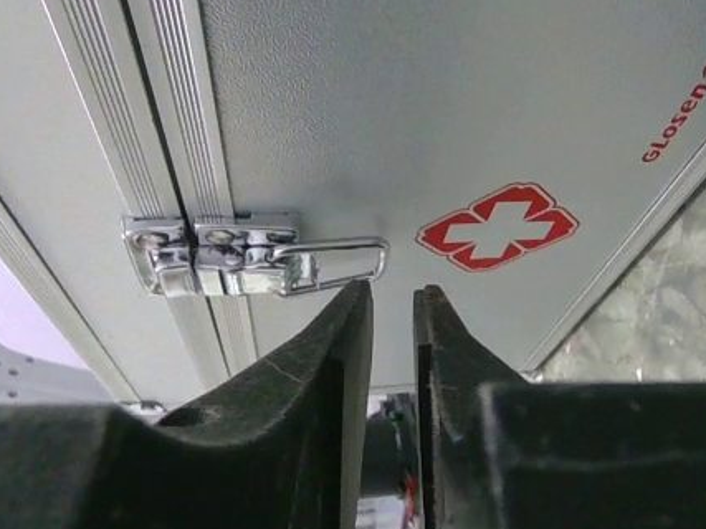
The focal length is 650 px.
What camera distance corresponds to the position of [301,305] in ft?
0.60

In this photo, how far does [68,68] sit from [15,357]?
0.43 metres

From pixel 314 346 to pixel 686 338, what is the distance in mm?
106

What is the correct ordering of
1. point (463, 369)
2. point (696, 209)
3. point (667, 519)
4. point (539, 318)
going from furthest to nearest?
1. point (539, 318)
2. point (696, 209)
3. point (463, 369)
4. point (667, 519)

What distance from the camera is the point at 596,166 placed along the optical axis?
13.5 centimetres

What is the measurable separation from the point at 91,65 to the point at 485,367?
7.4cm

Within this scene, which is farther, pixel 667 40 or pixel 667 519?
pixel 667 40

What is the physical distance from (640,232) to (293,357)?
11.0cm

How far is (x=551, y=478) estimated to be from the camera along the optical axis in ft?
0.11

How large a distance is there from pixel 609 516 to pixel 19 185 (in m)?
0.12

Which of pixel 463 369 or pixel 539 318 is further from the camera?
pixel 539 318

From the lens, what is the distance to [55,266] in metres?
0.15

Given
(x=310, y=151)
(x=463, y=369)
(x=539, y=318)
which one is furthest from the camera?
(x=539, y=318)

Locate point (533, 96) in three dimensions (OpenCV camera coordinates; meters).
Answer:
(0.033, -0.030, 0.114)

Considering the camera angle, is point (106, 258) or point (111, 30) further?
point (106, 258)

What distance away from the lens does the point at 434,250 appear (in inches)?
6.35

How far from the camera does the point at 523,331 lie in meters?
0.22

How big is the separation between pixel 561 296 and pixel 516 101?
96 millimetres

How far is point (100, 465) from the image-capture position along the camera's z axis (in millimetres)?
34

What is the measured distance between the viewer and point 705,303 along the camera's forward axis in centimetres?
15.0

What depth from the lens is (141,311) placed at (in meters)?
0.18

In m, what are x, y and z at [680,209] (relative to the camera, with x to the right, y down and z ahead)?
(0.083, -0.014, 0.157)

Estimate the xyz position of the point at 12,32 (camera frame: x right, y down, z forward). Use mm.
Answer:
(-48, -33, 94)
